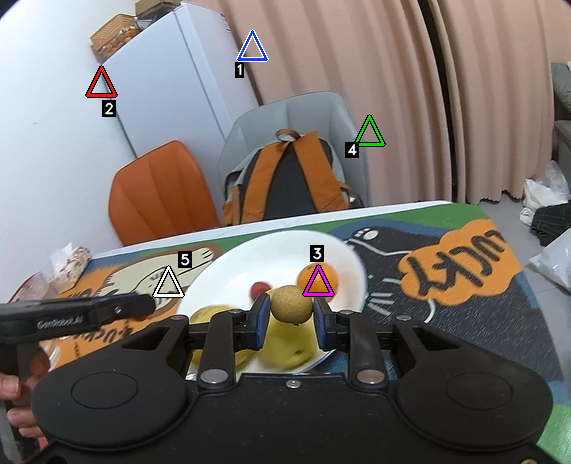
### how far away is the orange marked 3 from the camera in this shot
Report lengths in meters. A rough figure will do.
0.26 m.

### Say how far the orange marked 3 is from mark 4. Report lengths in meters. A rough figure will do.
1.29 m.

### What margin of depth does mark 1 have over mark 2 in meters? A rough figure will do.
0.26 m.

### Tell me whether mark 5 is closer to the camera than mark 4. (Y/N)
Y.

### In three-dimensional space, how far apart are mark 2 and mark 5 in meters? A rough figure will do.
1.20 m.

